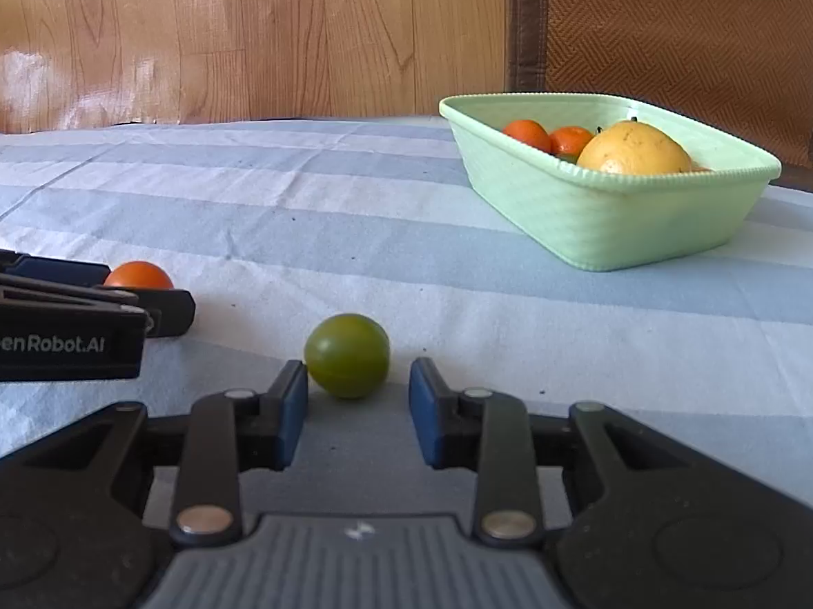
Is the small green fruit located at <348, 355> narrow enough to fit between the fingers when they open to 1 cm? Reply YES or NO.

NO

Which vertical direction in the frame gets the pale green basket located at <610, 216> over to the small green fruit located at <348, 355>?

down

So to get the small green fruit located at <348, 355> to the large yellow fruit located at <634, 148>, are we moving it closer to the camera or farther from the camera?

farther

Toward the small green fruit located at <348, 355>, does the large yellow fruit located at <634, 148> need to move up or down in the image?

down

